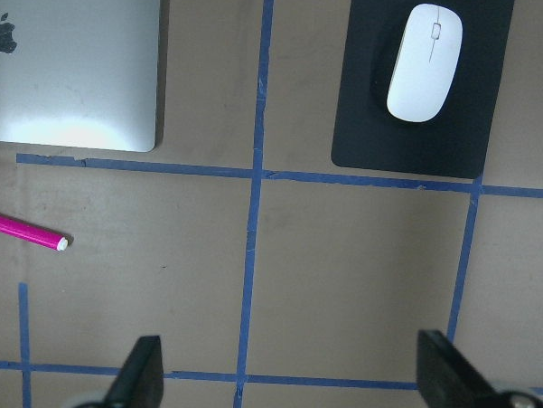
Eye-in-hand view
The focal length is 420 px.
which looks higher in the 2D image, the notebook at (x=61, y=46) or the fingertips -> the notebook at (x=61, y=46)
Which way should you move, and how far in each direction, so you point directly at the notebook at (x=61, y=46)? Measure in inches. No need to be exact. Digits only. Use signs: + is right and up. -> [-8, 7]
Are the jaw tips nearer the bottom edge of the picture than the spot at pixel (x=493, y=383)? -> no
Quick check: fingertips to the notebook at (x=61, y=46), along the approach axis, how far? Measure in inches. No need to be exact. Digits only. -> 11
